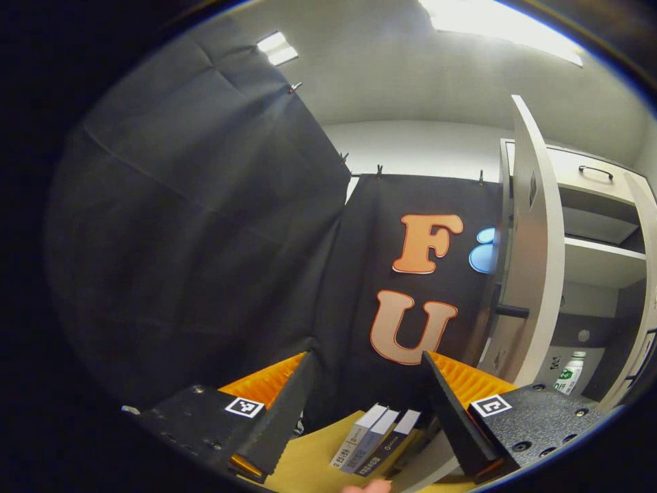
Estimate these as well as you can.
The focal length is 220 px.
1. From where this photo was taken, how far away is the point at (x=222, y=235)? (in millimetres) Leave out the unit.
542
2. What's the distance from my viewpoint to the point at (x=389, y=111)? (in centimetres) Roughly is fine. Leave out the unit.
180
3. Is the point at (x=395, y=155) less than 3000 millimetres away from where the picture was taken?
Yep
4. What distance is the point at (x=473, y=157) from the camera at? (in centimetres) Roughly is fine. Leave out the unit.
131
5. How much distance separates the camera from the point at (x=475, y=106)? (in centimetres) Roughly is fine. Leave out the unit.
127
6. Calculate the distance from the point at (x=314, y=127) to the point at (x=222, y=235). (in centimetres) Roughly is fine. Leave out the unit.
65
